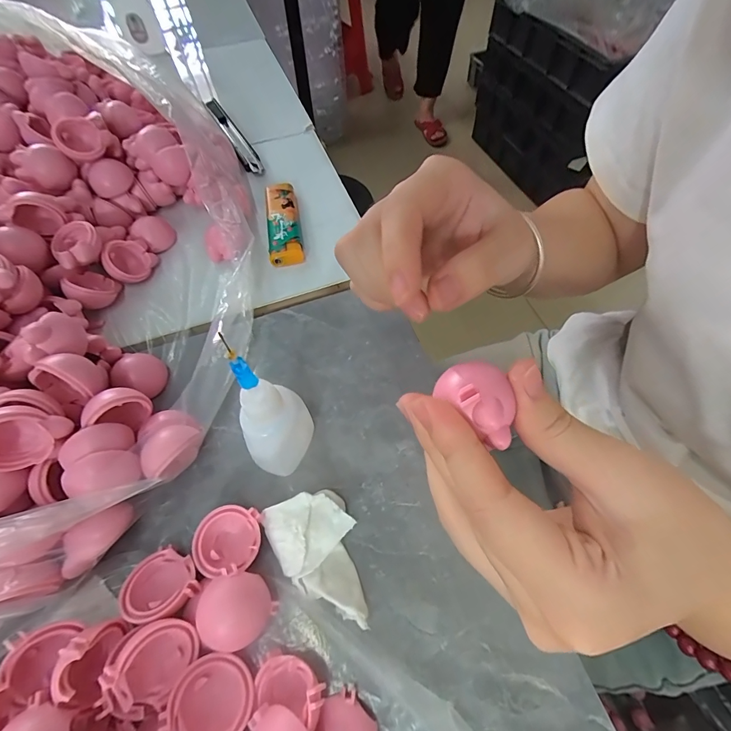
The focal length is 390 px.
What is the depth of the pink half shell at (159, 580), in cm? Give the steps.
Endpoints: (122, 617), (191, 559)
Actual size ≈ 3.9 cm
Size in pixels = √((191 − 122)² + (617 − 559)²) = 90 px
Depth = focal length × actual size / size in pixels = 390 × 3.9 / 90 = 16.9 cm
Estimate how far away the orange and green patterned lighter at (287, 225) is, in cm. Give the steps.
Endpoints: (276, 184), (288, 266)
Actual size ≈ 6.2 cm
Size in pixels = √((288 − 276)² + (266 − 184)²) = 83 px
Depth = focal length × actual size / size in pixels = 390 × 6.2 / 83 = 29.1 cm
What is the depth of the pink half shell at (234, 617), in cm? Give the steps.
Endpoints: (233, 573), (233, 652)
Actual size ≈ 3.3 cm
Size in pixels = 652 − 573 = 79 px
Depth = focal length × actual size / size in pixels = 390 × 3.3 / 79 = 16.3 cm
